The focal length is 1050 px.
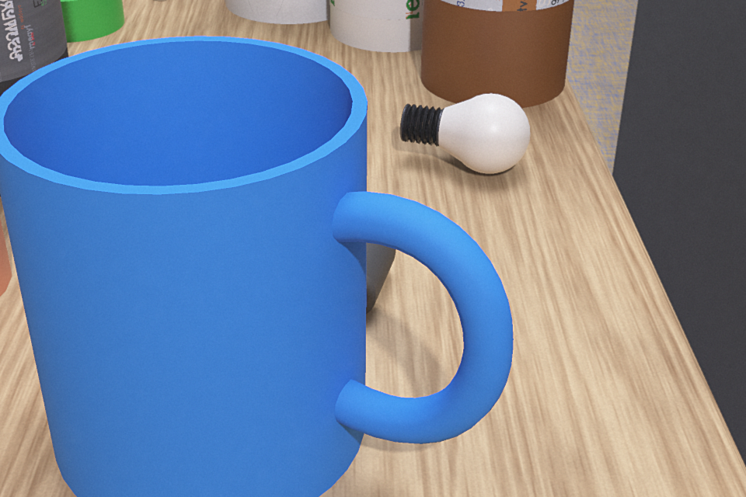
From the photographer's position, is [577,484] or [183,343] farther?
[577,484]

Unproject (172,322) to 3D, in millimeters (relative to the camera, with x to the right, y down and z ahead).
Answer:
(-37, 14, 195)

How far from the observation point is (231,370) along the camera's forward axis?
0.204 m

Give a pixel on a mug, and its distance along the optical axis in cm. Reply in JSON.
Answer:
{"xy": [221, 275], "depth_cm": 19.2}

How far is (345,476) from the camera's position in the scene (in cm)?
24.1

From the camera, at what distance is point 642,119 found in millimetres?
1526

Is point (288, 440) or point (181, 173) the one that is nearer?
point (288, 440)

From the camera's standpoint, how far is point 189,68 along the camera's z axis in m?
0.245

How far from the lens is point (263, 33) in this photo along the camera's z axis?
0.480 metres

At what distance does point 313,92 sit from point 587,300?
11.2cm

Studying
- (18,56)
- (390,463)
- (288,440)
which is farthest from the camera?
(18,56)

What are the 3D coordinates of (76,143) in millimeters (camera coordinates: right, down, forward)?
(-68, -24, 239)

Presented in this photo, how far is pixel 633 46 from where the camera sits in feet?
5.147

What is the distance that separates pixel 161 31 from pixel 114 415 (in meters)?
0.306

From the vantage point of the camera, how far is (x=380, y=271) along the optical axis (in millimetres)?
292

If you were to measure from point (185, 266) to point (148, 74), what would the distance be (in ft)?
0.237

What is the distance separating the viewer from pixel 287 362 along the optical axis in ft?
0.687
